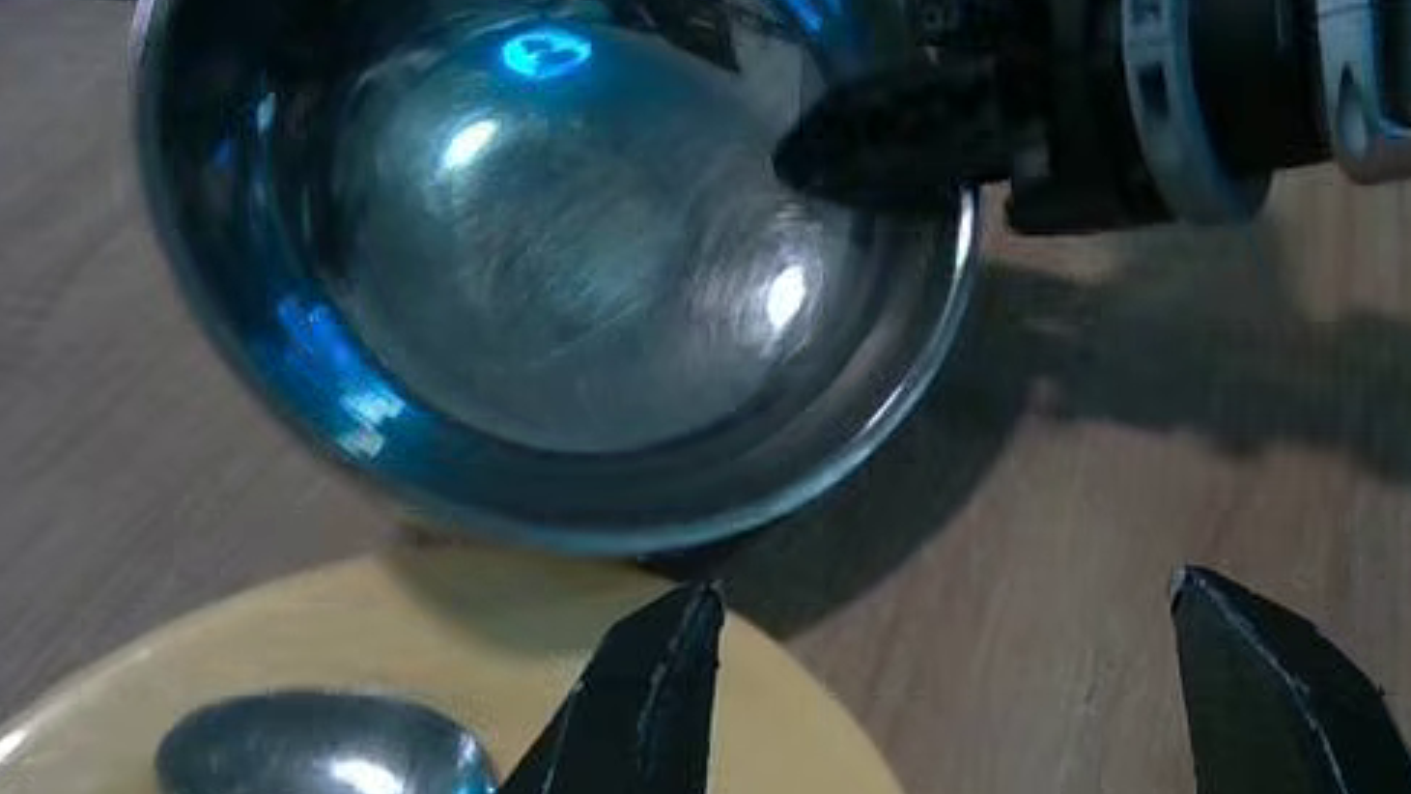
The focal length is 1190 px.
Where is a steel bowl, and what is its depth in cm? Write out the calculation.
Location: (485, 36)
Edges: (178, 279), (868, 68)
Apparent size = sqrt((868 - 178)^2 + (279 - 68)^2) = 722 px
Real size ≈ 15.8 cm
Distance = focal length * real size / apparent size = 1190 * 15.8 / 722 = 26.0 cm
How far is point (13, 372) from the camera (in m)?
0.316
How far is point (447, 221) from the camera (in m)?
0.271
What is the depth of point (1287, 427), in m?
0.286
